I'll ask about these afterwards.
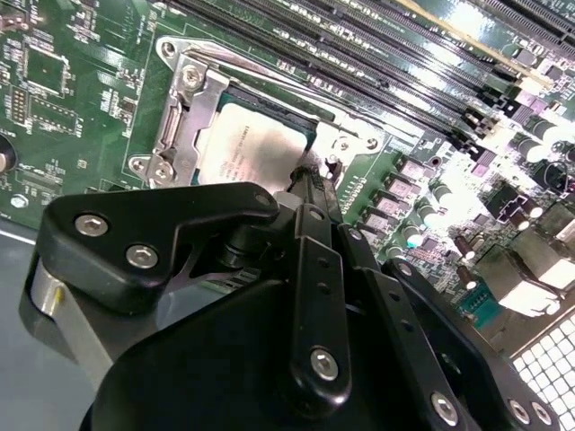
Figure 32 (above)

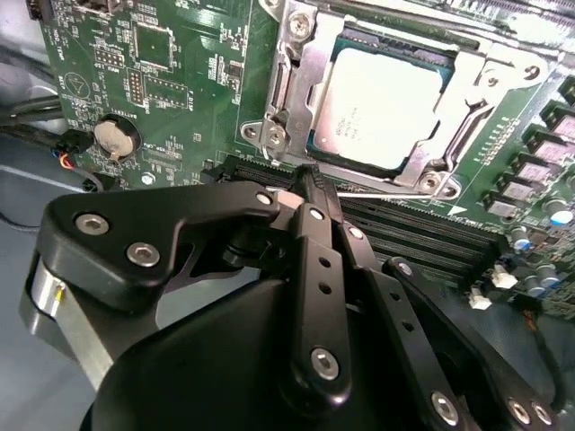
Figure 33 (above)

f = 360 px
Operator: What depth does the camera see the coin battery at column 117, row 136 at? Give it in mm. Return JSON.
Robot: {"answer_mm": 173}
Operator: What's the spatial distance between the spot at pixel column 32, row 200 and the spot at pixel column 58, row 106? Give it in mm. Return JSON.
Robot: {"answer_mm": 53}
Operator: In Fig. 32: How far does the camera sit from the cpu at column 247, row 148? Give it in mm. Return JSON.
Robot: {"answer_mm": 156}
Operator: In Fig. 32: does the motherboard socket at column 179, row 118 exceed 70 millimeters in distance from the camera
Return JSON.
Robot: {"answer": true}
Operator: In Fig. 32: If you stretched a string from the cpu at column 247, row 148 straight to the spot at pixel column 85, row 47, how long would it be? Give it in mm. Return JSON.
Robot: {"answer_mm": 77}
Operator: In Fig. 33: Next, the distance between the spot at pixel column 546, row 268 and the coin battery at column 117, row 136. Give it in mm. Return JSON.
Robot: {"answer_mm": 225}
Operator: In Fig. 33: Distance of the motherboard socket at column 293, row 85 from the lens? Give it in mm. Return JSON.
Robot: {"answer_mm": 138}
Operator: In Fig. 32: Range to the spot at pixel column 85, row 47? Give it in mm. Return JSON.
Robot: {"answer_mm": 143}
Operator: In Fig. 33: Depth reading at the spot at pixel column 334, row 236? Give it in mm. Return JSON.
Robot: {"answer_mm": 128}
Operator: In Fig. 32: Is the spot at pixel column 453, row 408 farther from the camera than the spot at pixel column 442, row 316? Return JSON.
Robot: {"answer": false}
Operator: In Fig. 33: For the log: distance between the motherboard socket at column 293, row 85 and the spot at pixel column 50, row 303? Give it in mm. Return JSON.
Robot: {"answer_mm": 107}
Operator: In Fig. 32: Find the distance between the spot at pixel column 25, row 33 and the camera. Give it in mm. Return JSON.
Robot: {"answer_mm": 141}
